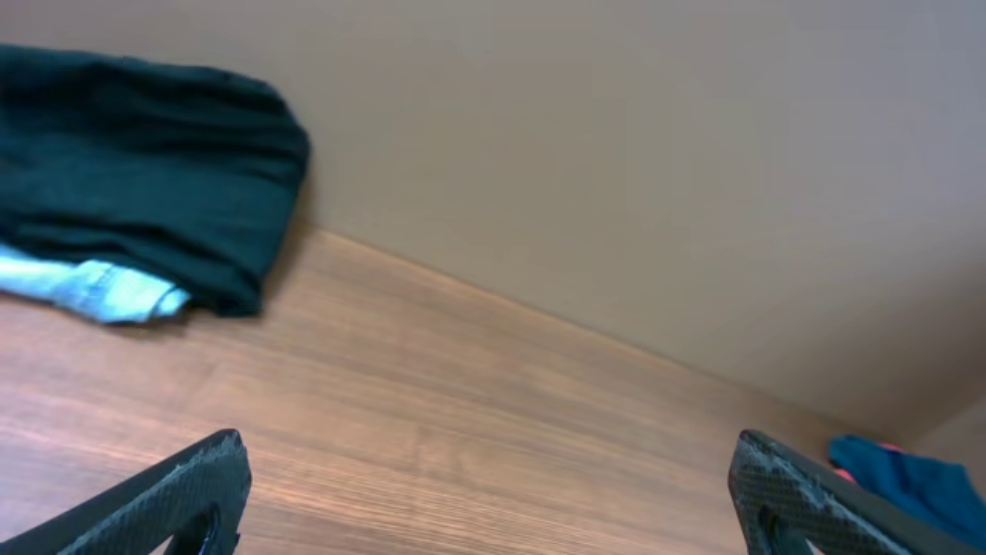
Tell me the sideways distance I'd have to cover to line up with the blue garment at [108, 292]. Don't use digits.
Two hundred seventy-three millimetres to the left

fingertips to the blue garment at [108, 292], forward component along the approach axis only? Don't use digits.
Two hundred thirty-nine millimetres

